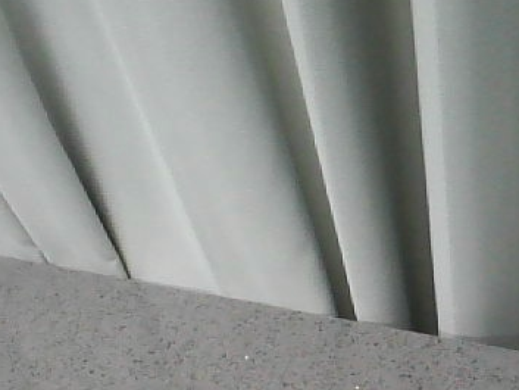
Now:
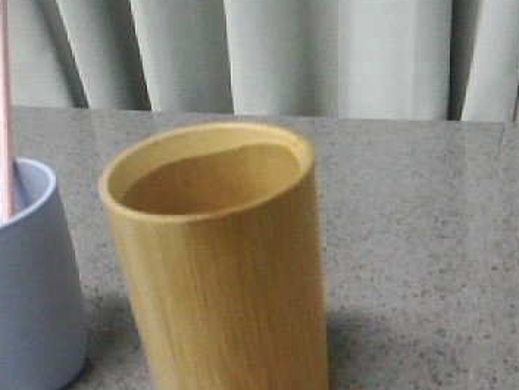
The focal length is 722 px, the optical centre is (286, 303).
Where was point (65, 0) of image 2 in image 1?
[341, 203]
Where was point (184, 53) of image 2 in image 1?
[498, 265]
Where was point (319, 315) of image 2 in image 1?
out of view
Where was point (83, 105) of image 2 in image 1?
[345, 306]
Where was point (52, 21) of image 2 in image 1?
[317, 216]
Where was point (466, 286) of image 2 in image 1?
out of view
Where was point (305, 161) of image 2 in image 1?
out of view
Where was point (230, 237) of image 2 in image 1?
out of view
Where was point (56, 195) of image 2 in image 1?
out of view
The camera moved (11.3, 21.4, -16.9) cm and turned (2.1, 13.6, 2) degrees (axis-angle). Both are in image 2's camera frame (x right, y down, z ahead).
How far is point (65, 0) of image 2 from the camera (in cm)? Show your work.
Match in image 1: (341, 203)
Lens distortion: small
With the camera's turn undone = (341, 203) rotated by (-2.1, -13.6, -2) degrees = (166, 230)
Parallax in y = 230 − 0 = 230 px
Pixels from centre = 230 − 303 = -73 px
Depth = (focal length × move down − pixels from centre × move ahead) ÷ parallax = (722 × 21.4 − (-73) × (-16.9)) ÷ 230 = (15450.8 − 1233.7) ÷ 230 = 14217.1 ÷ 230 = 61.8 cm
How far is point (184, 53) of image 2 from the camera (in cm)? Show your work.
Match in image 1: (498, 265)
Lens distortion: small
With the camera's turn undone = (498, 265) rotated by (-2.1, -13.6, -2) degrees = (320, 288)
Parallax in y = 288 − 53 = 235 px
Pixels from centre = 288 − 303 = -15 px
Depth = (focal length × move down − pixels from centre × move ahead) ÷ parallax = (722 × 21.4 − (-15) × (-16.9)) ÷ 235 = (15450.8 − 253.5) ÷ 235 = 15197.3 ÷ 235 = 64.7 cm
